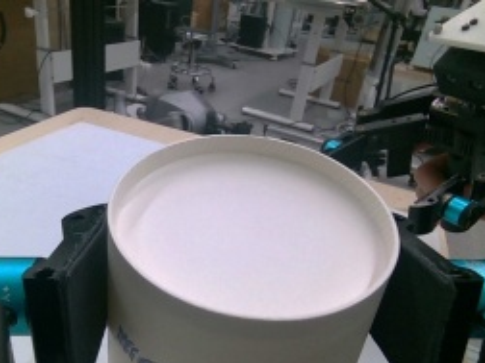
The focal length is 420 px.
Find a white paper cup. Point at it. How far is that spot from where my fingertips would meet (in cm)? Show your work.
Where the fingertips would meet: at (230, 257), depth ≈ 11.4 cm
White paper cup: at (255, 237), depth ≈ 8.6 cm
Ahead = object depth - fingertip depth = 8.6 - 11.4 = -2.8 cm
Right of the fingertips ≈ 0.3 cm
Down from the fingertips ≈ -0.6 cm
Distance = sqrt(ahead^2 + right^2 + down^2) = sqrt((-2.8)^2 + 0.3^2 + (-0.6)^2) = 2.9 cm
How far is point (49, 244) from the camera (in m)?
0.363
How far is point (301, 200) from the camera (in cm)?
9.4
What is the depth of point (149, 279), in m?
0.073
